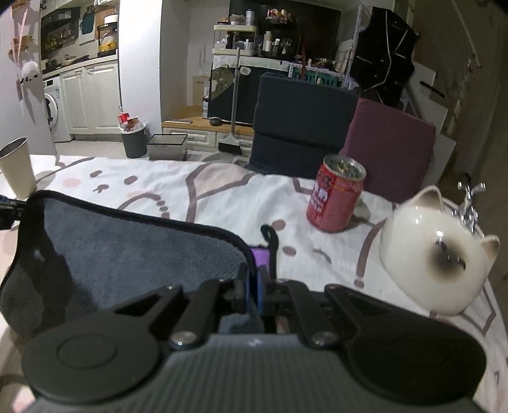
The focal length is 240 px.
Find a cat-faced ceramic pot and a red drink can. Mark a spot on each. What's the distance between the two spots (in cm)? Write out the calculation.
Cat-faced ceramic pot: at (435, 254), depth ≈ 20.1 cm
Red drink can: at (337, 197), depth ≈ 27.7 cm
Difference in the image plane ≈ 11.8 cm
Depth difference = 27.7 - 20.1 = 7.6 cm
Distance = √(difference in the image plane² + depth difference²) = √(11.8² + 7.6²) = 14.0 cm
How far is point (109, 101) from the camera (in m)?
1.731
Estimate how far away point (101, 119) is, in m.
1.867
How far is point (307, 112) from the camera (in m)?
0.826
